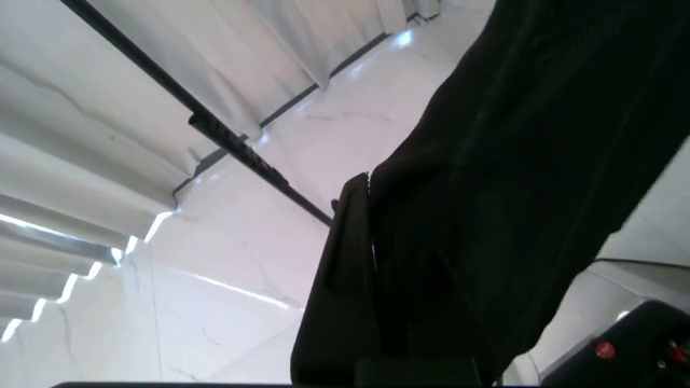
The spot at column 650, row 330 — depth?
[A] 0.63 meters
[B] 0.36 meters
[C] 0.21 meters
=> A
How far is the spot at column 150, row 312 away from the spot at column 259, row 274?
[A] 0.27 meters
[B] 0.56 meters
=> B
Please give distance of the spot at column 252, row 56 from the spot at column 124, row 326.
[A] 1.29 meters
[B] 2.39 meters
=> A
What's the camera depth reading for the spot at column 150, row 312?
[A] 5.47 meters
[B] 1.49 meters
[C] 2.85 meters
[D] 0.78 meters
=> B
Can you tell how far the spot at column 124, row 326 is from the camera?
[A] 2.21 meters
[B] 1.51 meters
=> B
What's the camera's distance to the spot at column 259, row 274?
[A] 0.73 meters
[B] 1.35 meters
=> B
